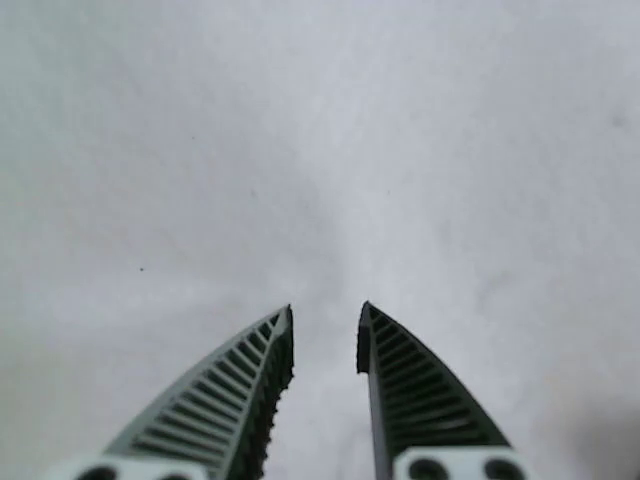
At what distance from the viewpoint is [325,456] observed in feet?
0.465

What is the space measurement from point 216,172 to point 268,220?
0.065ft

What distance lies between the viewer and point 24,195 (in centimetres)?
12.5

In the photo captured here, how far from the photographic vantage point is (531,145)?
0.131 metres

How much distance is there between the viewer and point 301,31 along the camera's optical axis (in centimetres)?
12.3

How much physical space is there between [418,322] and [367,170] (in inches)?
1.90

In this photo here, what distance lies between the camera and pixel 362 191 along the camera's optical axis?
0.427 feet

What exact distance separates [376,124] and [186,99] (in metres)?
0.053

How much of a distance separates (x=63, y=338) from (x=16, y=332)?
0.044 feet

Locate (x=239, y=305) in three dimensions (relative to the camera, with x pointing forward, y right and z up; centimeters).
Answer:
(13.3, -2.4, -1.9)

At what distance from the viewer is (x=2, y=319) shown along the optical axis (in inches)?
5.12

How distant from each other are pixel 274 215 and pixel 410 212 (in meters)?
0.040

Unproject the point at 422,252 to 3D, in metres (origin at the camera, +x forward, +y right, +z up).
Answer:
(0.134, 0.030, -0.003)

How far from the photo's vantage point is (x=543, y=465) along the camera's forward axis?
0.480 ft

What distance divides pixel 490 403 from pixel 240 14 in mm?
136

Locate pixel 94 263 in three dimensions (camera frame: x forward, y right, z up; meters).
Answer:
(0.129, -0.064, -0.006)

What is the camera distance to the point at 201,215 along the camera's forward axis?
12.9 cm

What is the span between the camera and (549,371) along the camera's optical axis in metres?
0.142
